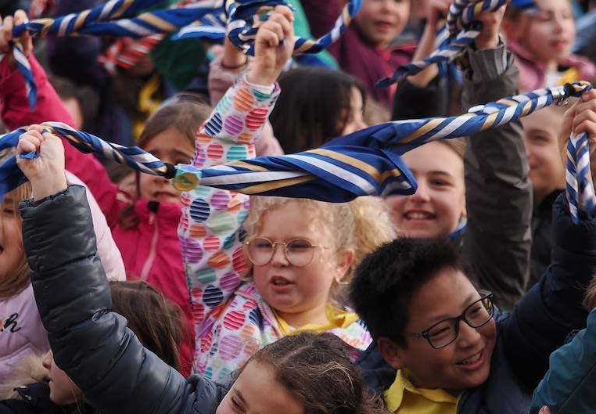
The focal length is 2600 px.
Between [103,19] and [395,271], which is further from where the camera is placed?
[103,19]

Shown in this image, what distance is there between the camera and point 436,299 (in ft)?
22.6

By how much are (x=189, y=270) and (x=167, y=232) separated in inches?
40.5

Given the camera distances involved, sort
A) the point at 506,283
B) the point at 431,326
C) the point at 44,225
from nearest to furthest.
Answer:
1. the point at 44,225
2. the point at 431,326
3. the point at 506,283

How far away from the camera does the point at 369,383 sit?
7.02 m

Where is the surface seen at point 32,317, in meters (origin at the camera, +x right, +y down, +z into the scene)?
(-0.78, 0.32, 7.66)

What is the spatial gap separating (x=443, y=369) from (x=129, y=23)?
7.16 feet

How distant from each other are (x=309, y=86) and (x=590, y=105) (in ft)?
9.06

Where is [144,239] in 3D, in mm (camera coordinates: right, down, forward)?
(-526, 110, 8898)

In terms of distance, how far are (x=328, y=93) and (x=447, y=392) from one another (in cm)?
254

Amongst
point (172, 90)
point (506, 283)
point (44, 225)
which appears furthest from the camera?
point (172, 90)

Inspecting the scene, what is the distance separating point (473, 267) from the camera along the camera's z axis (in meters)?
8.16

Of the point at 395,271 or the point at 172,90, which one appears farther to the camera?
the point at 172,90

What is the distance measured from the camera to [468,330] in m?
6.80

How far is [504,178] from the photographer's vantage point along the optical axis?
7861mm

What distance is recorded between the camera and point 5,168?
6.54 m

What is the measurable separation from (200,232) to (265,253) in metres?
0.24

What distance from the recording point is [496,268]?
26.6 ft

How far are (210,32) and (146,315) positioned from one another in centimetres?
209

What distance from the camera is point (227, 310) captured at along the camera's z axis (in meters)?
7.73

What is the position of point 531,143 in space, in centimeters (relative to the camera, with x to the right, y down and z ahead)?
(86, -23, 965)

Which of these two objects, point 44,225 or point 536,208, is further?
point 536,208

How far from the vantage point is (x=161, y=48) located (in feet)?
38.9
